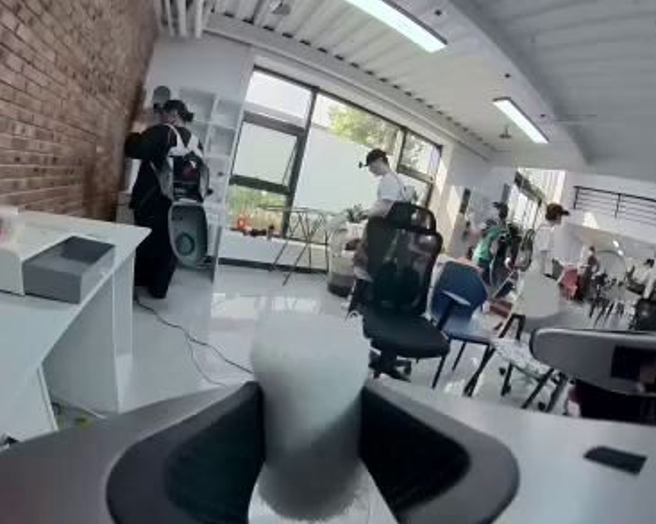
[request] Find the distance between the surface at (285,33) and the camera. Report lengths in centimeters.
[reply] roughly 255.9 cm
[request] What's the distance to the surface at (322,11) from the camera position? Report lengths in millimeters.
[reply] roughly 2085 mm
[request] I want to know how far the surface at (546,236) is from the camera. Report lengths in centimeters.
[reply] roughly 260.3 cm
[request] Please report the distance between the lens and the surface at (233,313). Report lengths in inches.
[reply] roughly 80.7 in
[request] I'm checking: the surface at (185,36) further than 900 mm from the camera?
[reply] yes
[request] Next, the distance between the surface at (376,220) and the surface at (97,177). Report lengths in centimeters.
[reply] roughly 209.0 cm
